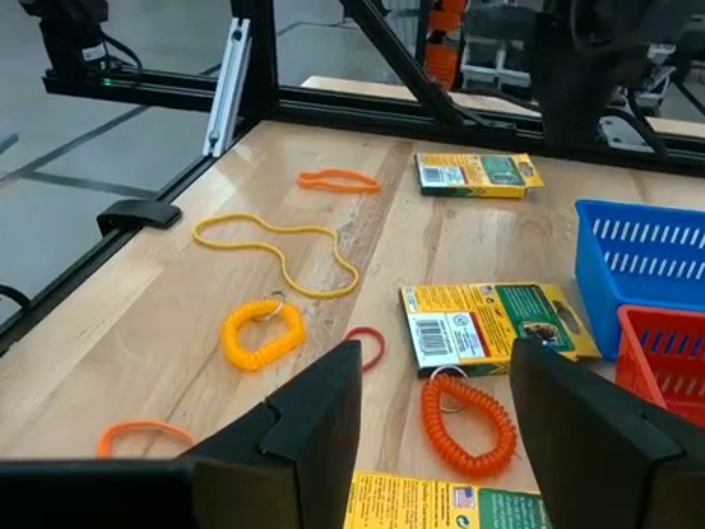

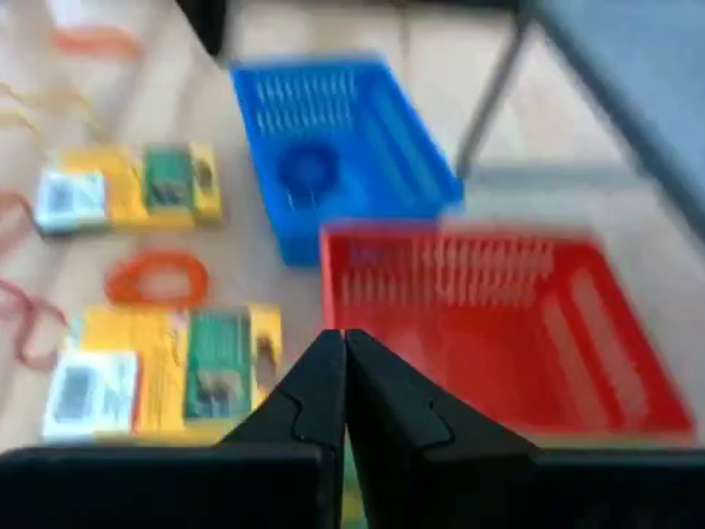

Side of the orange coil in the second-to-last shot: right.
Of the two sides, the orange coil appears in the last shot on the left.
